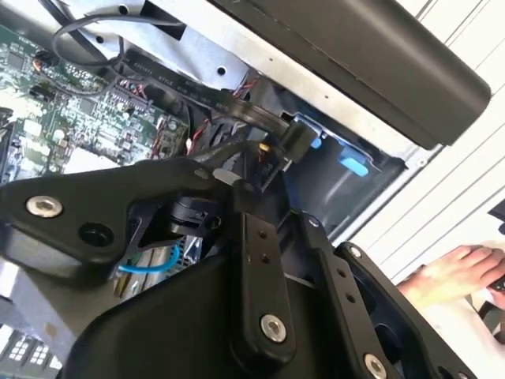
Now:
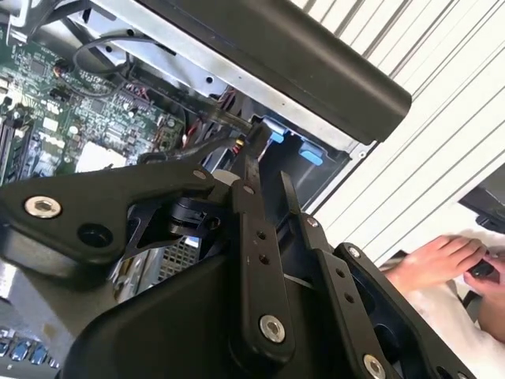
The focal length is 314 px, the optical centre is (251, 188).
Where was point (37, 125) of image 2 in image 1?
[17, 129]
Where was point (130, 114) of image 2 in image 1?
[125, 115]
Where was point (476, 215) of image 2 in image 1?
[501, 223]
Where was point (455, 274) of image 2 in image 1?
[479, 286]
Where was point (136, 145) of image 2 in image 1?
[133, 151]
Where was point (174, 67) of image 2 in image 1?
[178, 55]
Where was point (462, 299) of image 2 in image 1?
[478, 311]
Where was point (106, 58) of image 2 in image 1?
[96, 51]
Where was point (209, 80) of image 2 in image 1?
[221, 71]
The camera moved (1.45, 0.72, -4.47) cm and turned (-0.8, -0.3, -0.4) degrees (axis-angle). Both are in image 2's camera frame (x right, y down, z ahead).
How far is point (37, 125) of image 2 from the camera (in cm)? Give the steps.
Same point in image 1: (17, 129)
Lens distortion: small
With the camera's turn undone = (17, 129) rotated by (0.8, 0.3, 0.4) degrees = (19, 123)
Shift in x = 19 − 37 = -18 px
Pixels from centre = 19 − 251 = -232 px
Depth = (focal length × move right − pixels from centre × move ahead) / shift = (314 × 1.45 − (-232) × (-4.47)) / (-18) = (455.3 − 1037.04) / (-18) = -581.74 / (-18) = 32.3 cm
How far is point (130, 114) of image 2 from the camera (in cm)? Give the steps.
Same point in image 1: (125, 115)
Lens distortion: small
With the camera's turn undone = (125, 115) rotated by (0.8, 0.3, 0.4) degrees = (127, 110)
Shift in y = 110 − 114 = -4 px, too small to triangulate
Depth by eye ≈ 31.8 cm
